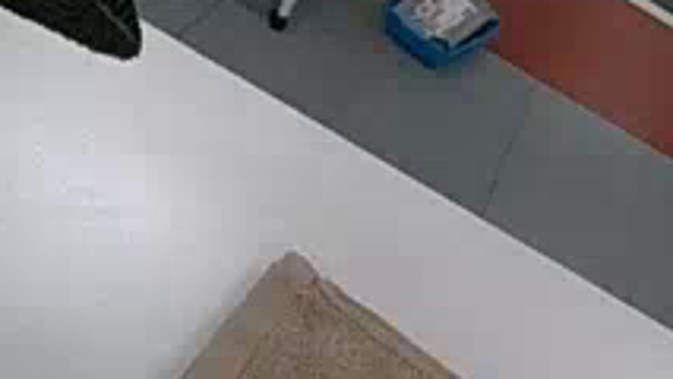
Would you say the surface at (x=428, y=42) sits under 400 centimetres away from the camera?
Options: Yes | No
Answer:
Yes
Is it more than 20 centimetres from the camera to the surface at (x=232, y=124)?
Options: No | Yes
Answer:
Yes
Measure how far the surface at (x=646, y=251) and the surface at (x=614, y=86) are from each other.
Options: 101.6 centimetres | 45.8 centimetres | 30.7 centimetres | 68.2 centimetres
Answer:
68.2 centimetres
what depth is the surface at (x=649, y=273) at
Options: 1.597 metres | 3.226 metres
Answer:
1.597 metres
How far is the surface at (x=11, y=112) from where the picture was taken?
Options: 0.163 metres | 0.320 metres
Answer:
0.320 metres
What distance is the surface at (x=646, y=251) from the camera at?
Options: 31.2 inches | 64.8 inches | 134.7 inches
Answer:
64.8 inches
